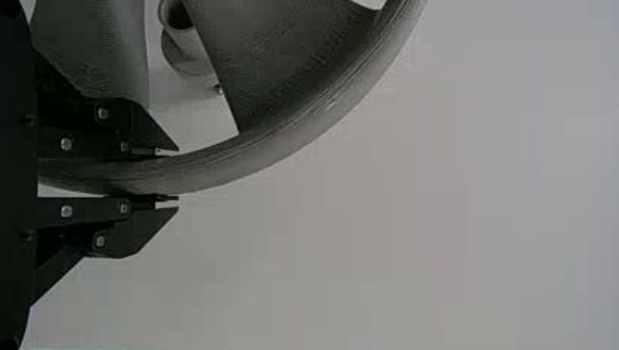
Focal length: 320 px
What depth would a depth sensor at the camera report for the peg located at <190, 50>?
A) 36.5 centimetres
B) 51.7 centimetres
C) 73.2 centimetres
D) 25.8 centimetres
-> D)
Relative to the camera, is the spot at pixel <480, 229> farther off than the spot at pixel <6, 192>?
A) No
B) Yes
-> B)
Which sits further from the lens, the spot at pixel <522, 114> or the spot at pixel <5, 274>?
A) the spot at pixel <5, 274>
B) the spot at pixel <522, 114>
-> B)
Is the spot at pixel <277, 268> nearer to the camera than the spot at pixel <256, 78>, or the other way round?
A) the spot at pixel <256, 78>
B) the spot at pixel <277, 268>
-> A)
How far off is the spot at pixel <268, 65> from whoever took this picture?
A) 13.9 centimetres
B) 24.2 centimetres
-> A)
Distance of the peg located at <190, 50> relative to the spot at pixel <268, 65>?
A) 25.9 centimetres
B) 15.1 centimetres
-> B)
